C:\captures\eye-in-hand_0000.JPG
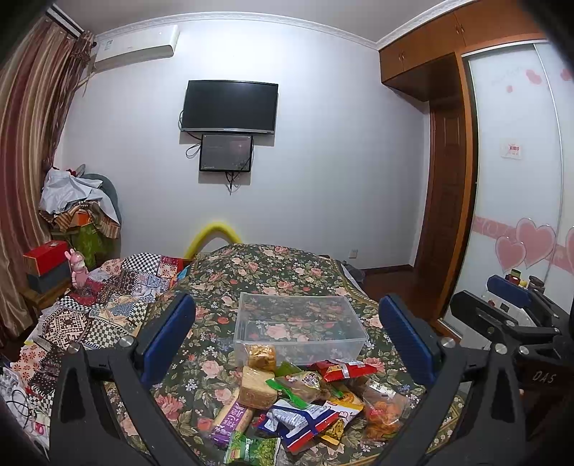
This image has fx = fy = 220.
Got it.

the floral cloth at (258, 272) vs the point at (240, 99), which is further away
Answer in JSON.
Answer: {"estimate": "point at (240, 99)"}
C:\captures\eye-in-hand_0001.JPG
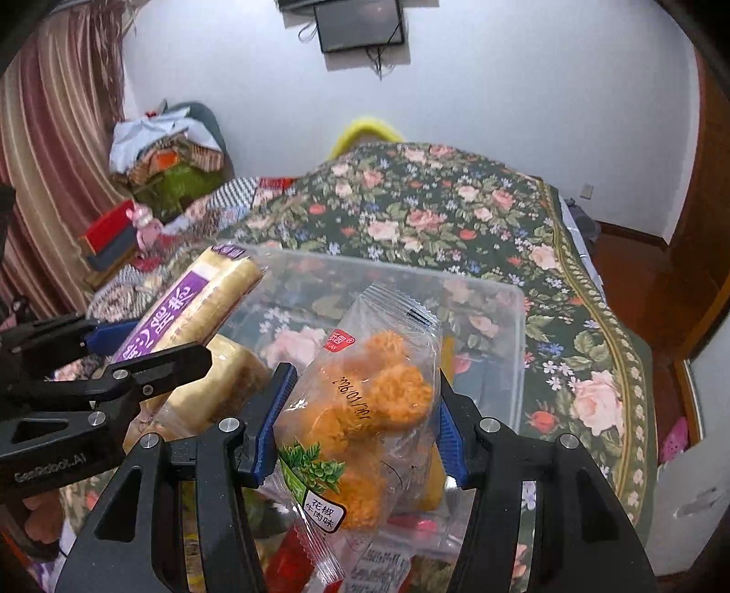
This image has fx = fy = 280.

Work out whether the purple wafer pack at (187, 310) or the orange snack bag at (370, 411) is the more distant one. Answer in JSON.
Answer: {"estimate": "purple wafer pack"}
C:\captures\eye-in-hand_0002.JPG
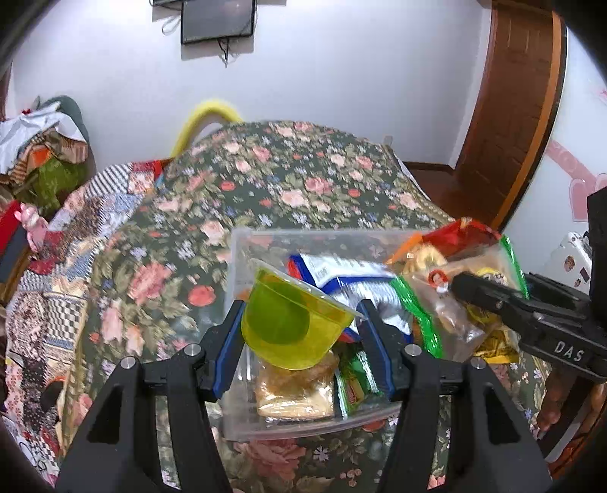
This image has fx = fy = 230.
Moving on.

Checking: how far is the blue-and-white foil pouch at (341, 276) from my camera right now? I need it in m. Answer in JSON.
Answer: {"estimate_m": 0.16}
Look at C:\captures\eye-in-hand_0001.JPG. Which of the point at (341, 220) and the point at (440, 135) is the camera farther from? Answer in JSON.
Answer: {"estimate": "point at (440, 135)"}
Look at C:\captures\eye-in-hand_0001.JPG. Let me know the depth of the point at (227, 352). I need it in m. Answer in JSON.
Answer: {"estimate_m": 0.20}
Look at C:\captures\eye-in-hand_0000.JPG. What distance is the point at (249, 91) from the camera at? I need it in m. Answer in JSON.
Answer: {"estimate_m": 1.46}
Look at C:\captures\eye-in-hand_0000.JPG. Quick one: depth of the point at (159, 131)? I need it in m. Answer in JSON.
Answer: {"estimate_m": 1.42}
